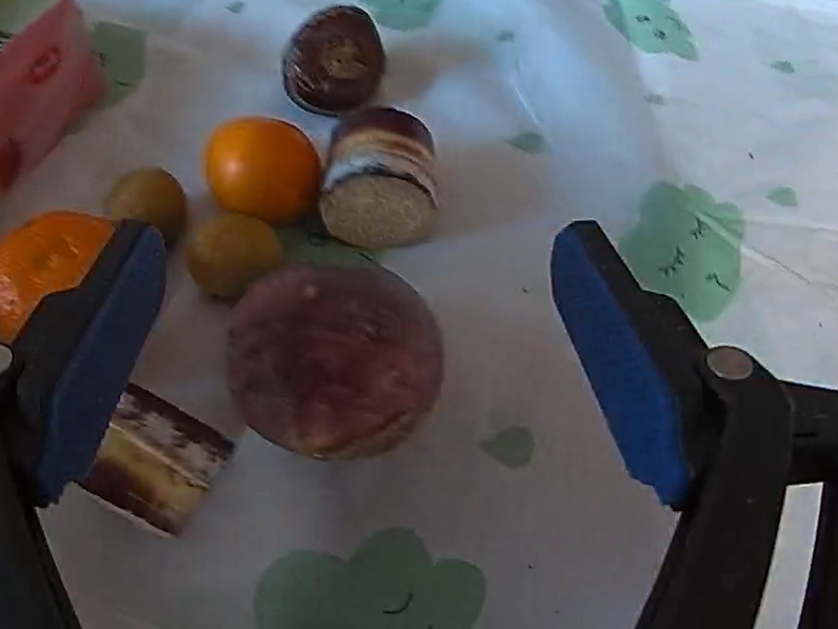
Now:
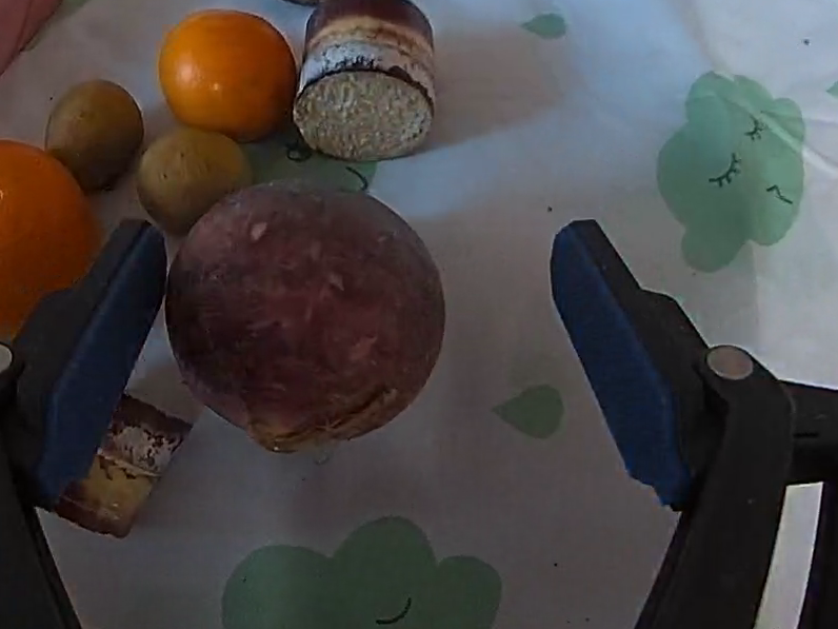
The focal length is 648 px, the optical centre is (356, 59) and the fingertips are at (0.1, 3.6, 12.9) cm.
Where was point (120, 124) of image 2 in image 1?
[168, 205]
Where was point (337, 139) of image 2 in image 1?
[354, 229]
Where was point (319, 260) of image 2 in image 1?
[356, 313]
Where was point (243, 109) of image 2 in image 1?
[277, 200]
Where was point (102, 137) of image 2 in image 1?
[153, 214]
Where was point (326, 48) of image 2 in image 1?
[350, 155]
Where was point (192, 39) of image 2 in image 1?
[237, 140]
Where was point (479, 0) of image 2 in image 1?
[472, 119]
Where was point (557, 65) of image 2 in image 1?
[536, 175]
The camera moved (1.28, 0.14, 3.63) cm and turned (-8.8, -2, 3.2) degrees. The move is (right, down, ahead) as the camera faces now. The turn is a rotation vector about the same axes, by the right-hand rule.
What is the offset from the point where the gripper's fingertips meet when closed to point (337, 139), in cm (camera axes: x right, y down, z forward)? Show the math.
Match in image 1: (354, 229)
Lens distortion: small
With the camera's turn undone = (354, 229) rotated by (8.8, 2, -3.2) degrees = (383, 125)
Parallax in x = 383 - 337 = 46 px
Pixels from centre = 383 - 356 = 27 px
Depth = (focal length * move right - pixels from centre * move ahead) / parallax = (648 * 1.28 - 27 * 3.63) / 46 = (829.44 - 98.01) / 46 = 731.43 / 46 = 15.9 cm
Right of the camera = (x - centre x) * depth / focal length = (337 - 356) * 15.9 / 648 = -0.5 cm
Down from the camera = (y - centre y) * depth / focal length = (139 - 59) * 15.9 / 648 = 2.0 cm
Offset = (right, down, depth) - fingertips = (-0.5, 2.0, 15.9) - (0.1, 3.6, 12.9) = (-0.6, -1.6, 3.0) cm
Would the fingertips close on that exact spot? no
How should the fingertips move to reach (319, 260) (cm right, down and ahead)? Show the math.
Match in image 1: (356, 313)
Lens distortion: small
With the camera's turn undone = (356, 313) rotated by (8.8, 2, -3.2) degrees = (389, 203)
Parallax in x = 389 - 319 = 70 px
Pixels from centre = 389 - 356 = 33 px
Depth = (focal length * move right - pixels from centre * move ahead) / parallax = (648 * 1.28 - 33 * 3.63) / 70 = (829.44 - 119.79) / 70 = 709.65 / 70 = 10.1 cm
Right of the camera = (x - centre x) * depth / focal length = (319 - 356) * 10.1 / 648 = -0.6 cm
Down from the camera = (y - centre y) * depth / focal length = (260 - 59) * 10.1 / 648 = 3.1 cm
Offset = (right, down, depth) - fingertips = (-0.6, 3.1, 10.1) - (0.1, 3.6, 12.9) = (-0.7, -0.5, -2.8) cm
Would the fingertips close on that exact spot? maybe
